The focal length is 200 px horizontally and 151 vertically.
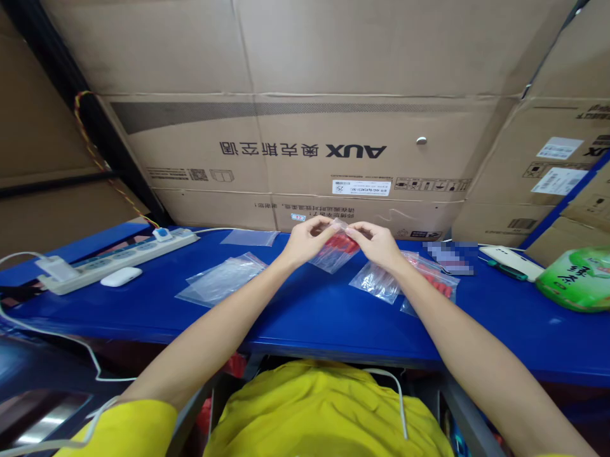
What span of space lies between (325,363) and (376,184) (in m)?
0.526

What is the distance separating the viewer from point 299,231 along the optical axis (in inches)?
14.90

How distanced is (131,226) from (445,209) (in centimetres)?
97.3

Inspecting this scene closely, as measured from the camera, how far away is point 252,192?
0.586m

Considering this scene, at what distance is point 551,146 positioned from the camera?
1.235ft

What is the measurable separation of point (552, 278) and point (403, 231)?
329 mm

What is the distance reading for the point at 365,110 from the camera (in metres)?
0.395

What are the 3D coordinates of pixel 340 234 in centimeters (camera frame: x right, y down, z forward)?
(7.4, 1.6, 39.9)

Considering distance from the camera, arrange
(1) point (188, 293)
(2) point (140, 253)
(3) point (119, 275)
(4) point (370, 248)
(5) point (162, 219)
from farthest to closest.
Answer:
(5) point (162, 219) > (2) point (140, 253) > (3) point (119, 275) > (1) point (188, 293) > (4) point (370, 248)

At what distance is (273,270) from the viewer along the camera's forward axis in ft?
1.130

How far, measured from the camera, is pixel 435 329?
10.63 inches

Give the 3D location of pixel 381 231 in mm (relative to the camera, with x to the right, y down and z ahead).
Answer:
(140, 8, 354)

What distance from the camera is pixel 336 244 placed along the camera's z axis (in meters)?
0.409

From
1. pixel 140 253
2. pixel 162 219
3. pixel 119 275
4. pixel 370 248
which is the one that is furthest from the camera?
pixel 162 219

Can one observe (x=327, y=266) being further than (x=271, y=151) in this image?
No

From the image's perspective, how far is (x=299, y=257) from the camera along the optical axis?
357 millimetres

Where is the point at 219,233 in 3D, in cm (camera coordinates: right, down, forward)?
(-26.4, 2.1, 67.6)

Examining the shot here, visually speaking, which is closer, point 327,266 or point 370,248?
point 370,248

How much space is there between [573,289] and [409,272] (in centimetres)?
33.4

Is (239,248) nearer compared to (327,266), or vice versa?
(327,266)

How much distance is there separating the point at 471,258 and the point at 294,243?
0.482 meters

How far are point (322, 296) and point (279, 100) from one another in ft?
1.752

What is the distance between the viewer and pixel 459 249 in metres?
0.540
